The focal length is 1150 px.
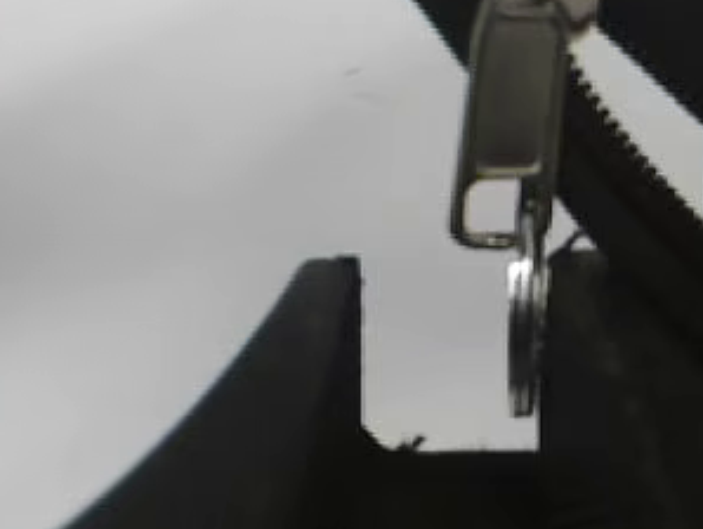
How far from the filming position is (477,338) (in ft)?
1.00

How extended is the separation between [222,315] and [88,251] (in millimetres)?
50

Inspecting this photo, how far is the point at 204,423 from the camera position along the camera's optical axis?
90mm

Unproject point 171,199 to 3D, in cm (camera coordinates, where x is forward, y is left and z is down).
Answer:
(35.1, 5.3, -2.0)

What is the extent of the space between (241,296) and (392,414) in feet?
0.18

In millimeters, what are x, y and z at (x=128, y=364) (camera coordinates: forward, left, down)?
(332, 60, 27)

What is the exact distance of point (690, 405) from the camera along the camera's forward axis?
8.8 cm

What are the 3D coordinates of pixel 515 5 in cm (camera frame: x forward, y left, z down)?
(9.1, -1.3, -2.1)

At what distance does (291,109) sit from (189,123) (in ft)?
0.11

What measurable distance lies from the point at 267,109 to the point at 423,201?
6.2cm

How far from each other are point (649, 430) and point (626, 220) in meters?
0.03

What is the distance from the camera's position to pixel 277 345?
0.10 meters

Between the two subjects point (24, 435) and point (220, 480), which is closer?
point (220, 480)

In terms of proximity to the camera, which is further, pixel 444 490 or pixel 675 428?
pixel 444 490

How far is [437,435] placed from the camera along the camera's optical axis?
30.0cm

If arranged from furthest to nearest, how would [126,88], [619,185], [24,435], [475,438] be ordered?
[126,88] → [24,435] → [475,438] → [619,185]

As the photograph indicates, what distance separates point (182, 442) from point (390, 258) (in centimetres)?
23.7

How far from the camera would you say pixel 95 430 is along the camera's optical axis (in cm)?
32.6

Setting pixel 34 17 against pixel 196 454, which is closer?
pixel 196 454

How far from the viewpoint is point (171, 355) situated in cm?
32.9

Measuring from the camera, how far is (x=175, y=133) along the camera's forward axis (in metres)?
0.36

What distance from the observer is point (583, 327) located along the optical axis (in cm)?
10.0

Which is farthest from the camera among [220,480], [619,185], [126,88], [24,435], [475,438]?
[126,88]
